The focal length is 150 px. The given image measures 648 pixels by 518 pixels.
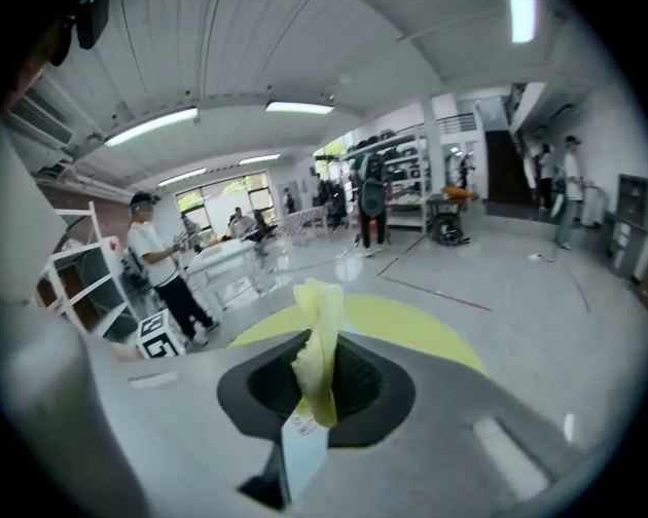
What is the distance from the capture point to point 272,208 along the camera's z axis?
539.0 cm

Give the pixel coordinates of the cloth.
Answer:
(320,325)

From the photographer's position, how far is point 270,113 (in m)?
2.16

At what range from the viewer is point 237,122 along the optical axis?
2094mm

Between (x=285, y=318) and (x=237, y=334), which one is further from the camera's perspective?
(x=237, y=334)

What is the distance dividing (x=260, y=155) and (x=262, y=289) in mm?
4234

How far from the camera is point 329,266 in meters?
2.32

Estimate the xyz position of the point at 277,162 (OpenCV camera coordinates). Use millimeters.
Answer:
(-1646, -3394, 4815)

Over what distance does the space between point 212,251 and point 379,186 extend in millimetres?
2210

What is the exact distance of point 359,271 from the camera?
6.488 ft

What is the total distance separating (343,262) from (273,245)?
2618 millimetres

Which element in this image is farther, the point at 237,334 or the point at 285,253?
the point at 285,253

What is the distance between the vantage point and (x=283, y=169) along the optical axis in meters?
4.96

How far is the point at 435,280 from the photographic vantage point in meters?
1.45

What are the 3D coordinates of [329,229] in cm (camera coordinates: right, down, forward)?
(16.2, -84.3, 440.1)

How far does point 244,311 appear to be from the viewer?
1688mm

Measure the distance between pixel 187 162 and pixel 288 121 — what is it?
2.55 m

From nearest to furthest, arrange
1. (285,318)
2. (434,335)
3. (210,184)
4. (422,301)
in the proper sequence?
1. (434,335)
2. (285,318)
3. (422,301)
4. (210,184)
